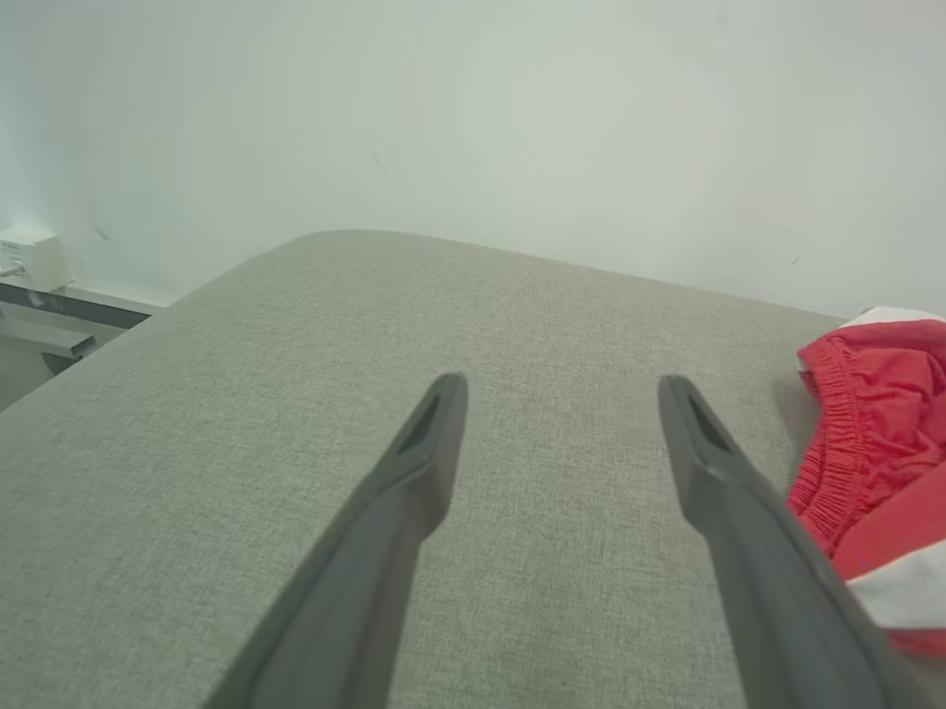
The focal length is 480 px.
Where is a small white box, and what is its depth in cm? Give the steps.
Position in the image: (26, 247)
Endpoints: (21, 228), (41, 291)
Size in pixels = sqrt((41 - 21)^2 + (291 - 228)^2) = 66 px
Physical size: about 10.2 cm
Distance from the camera = focal length * physical size / size in pixels = 480 * 10.2 / 66 = 74.2 cm
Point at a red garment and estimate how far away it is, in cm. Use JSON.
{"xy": [936, 513], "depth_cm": 18.9}
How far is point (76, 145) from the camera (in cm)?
64.7
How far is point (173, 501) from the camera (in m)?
0.20
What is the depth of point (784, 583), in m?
0.06
